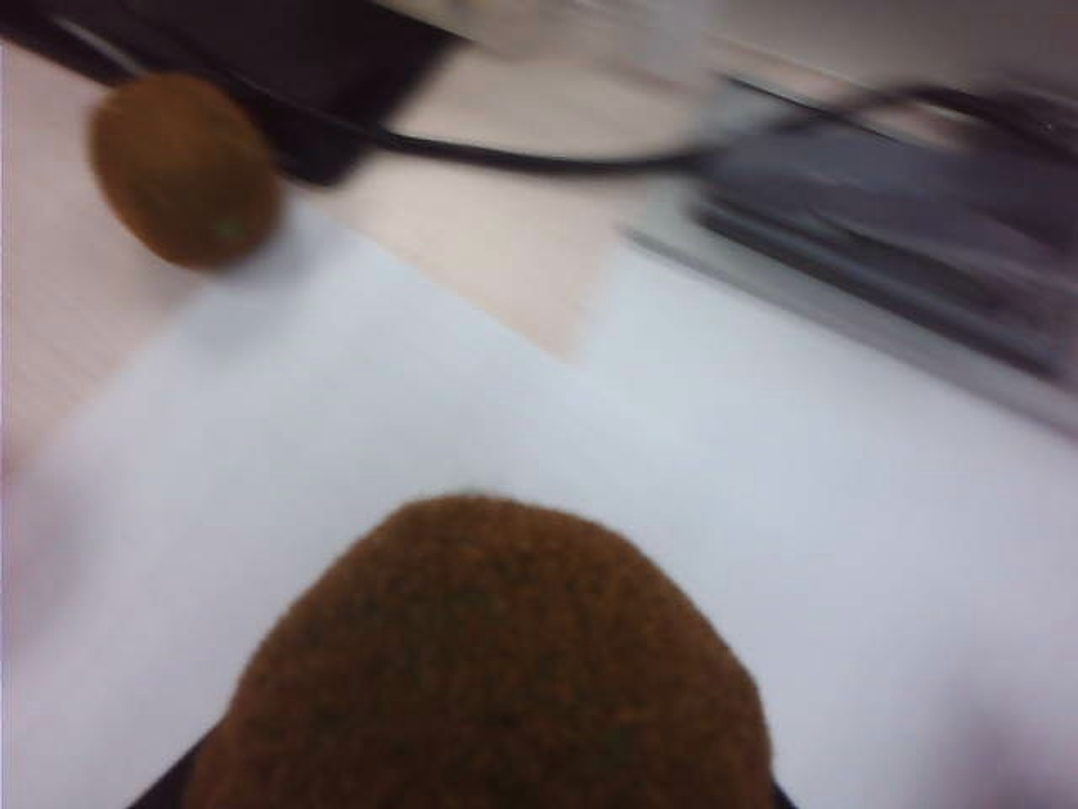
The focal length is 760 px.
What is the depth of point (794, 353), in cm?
26.9
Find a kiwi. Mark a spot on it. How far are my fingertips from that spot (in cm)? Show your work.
Where the fingertips would meet: at (477, 700), depth ≈ 9.6 cm
Kiwi: at (181, 160), depth ≈ 26.4 cm
Ahead = object depth - fingertip depth = 26.4 - 9.6 = 16.8 cm
Right of the fingertips ≈ -11.7 cm
Down from the fingertips ≈ -12.0 cm
Straight-line distance = √(ahead² + right² + down²) = √(16.8² + (-11.7)² + (-12.0)²) = 23.7 cm
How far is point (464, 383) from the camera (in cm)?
27.2
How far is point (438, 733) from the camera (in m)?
0.06
